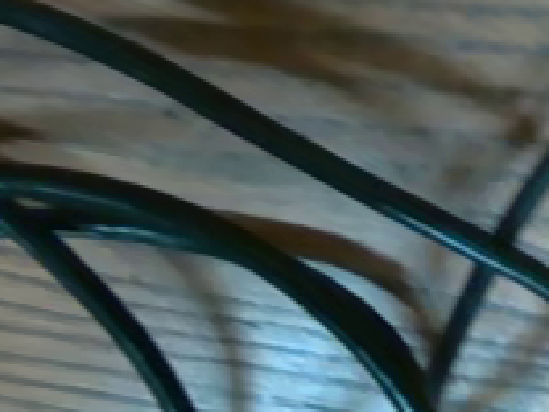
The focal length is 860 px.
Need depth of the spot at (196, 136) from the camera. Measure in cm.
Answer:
14.8 cm
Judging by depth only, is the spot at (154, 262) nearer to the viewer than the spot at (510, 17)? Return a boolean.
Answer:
False
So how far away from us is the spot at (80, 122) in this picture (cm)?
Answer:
15.0 cm
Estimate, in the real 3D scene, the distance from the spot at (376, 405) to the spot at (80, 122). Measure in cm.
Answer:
7.2 cm
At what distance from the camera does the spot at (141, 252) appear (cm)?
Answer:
15.7 cm
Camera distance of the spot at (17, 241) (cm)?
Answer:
14.9 cm
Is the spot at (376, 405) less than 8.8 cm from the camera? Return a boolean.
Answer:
False
